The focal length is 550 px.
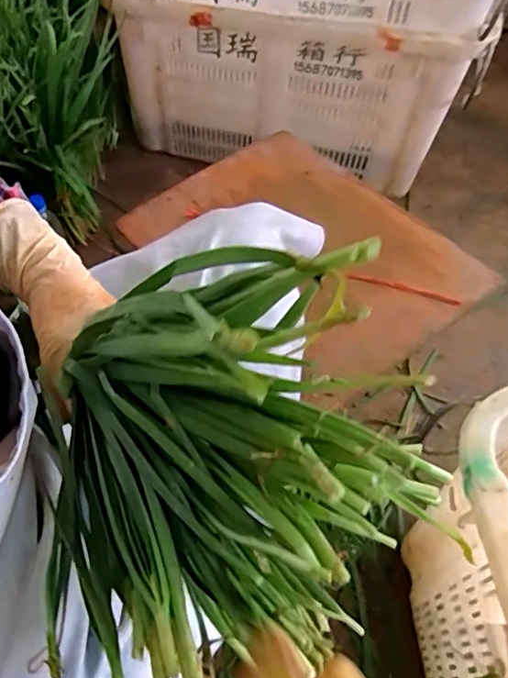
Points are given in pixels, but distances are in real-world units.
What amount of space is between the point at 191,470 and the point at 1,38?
0.797 metres

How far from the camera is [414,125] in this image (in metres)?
0.998

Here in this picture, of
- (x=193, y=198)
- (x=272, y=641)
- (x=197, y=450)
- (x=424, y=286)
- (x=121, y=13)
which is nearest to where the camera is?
(x=272, y=641)

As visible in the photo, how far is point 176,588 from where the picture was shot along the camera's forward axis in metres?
0.240

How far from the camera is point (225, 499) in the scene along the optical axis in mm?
250

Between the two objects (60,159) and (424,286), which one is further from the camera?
(60,159)

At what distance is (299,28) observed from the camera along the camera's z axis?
888mm

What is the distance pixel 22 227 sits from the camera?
36.5cm

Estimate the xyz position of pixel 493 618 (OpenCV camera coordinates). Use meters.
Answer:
(0.200, 0.241, 0.508)

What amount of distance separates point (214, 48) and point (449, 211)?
1.789 feet

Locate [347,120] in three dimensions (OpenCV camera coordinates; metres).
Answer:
(0.161, -0.402, 1.054)

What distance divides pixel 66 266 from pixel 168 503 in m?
0.189

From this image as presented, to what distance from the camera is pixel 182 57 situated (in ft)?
3.190

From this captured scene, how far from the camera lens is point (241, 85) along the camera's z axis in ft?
3.353

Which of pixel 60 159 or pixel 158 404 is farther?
pixel 60 159

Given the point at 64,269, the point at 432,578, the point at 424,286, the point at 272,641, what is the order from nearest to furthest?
the point at 272,641 < the point at 64,269 < the point at 432,578 < the point at 424,286

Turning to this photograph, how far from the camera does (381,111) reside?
101.0cm

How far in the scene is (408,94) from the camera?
97.0 cm

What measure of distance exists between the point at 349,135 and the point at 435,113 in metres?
0.153

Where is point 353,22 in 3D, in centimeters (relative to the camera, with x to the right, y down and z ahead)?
(14.3, -48.3, 87.6)

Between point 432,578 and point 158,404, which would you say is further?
point 432,578

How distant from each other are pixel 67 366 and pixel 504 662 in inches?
17.24

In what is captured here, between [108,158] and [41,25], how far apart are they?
0.374m
